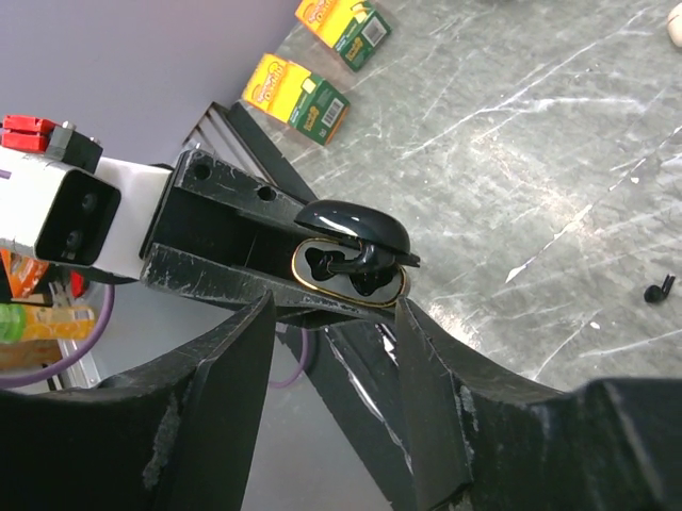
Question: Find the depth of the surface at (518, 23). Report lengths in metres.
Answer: 0.47 m

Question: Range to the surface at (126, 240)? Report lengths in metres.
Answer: 0.21 m

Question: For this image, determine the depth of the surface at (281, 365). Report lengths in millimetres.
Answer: 564 mm

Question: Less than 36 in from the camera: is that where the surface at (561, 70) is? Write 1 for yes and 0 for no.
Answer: 1

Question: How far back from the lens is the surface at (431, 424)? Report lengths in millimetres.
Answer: 82 mm

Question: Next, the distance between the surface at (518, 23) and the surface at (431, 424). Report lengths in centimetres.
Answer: 52 cm

